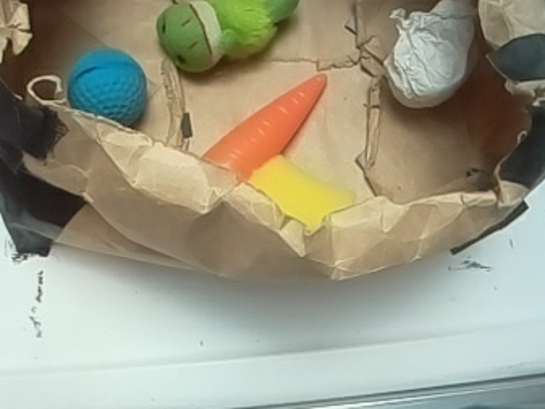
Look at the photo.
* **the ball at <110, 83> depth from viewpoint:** 272 millimetres
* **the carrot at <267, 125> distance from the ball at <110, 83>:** 86 millimetres
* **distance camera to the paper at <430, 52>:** 274 millimetres
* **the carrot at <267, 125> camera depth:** 300 millimetres
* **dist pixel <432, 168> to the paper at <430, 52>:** 68 millimetres
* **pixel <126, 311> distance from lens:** 283 millimetres
